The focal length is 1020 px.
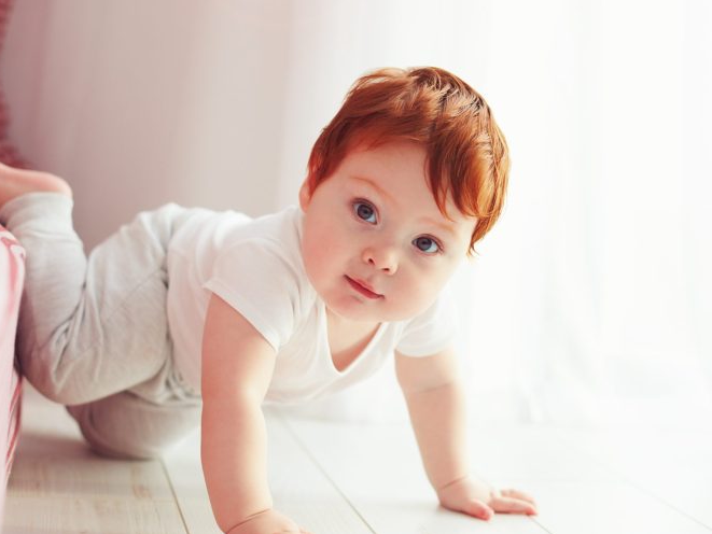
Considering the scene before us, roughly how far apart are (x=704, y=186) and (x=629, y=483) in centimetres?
46

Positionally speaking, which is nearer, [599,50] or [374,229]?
[374,229]

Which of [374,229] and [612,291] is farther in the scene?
[612,291]

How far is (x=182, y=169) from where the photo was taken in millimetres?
1742

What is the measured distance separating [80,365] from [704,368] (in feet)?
2.89

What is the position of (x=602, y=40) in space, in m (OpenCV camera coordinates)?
(0.39, -0.36, 1.60)

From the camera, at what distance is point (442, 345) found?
1126mm

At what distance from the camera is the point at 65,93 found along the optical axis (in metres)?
1.79

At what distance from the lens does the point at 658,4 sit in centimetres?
158

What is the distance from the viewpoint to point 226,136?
5.67ft

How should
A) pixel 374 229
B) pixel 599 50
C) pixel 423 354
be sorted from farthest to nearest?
pixel 599 50, pixel 423 354, pixel 374 229

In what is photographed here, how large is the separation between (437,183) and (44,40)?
1138mm

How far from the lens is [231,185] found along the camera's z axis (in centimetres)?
172

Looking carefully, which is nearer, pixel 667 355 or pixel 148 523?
pixel 148 523

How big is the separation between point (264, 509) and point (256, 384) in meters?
0.11

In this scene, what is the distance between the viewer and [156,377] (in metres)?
1.17

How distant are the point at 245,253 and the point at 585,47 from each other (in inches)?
33.8

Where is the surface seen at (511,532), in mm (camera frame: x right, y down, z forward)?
(159, 272, 1047)

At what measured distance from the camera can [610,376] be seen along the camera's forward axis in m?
1.68

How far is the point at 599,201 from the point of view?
5.45ft

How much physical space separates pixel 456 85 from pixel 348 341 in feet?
0.97

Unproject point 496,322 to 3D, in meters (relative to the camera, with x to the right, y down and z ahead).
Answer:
(0.23, 0.09, 1.64)

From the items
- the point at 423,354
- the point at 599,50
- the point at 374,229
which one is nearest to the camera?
the point at 374,229
